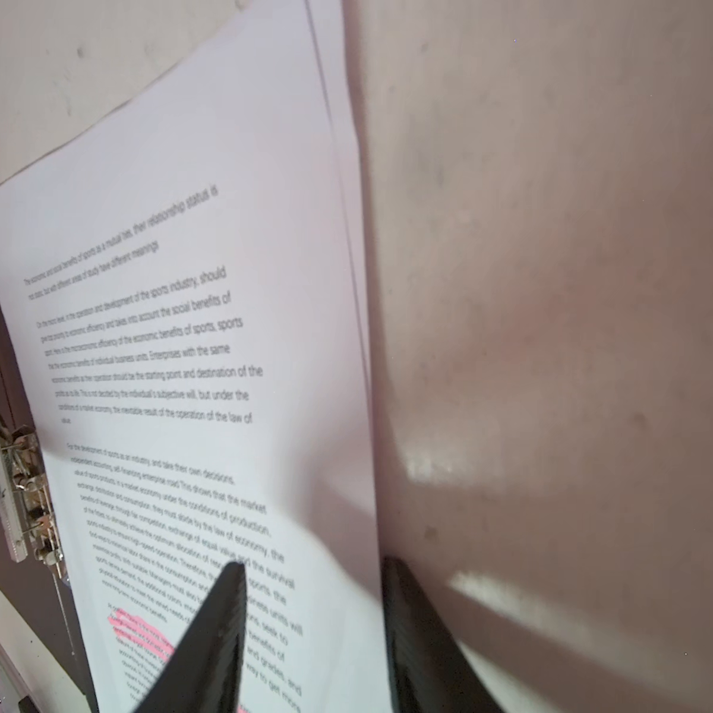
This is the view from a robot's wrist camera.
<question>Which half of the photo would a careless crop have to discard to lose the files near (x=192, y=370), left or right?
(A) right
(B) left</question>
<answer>B</answer>
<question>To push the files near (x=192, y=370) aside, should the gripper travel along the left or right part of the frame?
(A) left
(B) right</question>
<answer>A</answer>
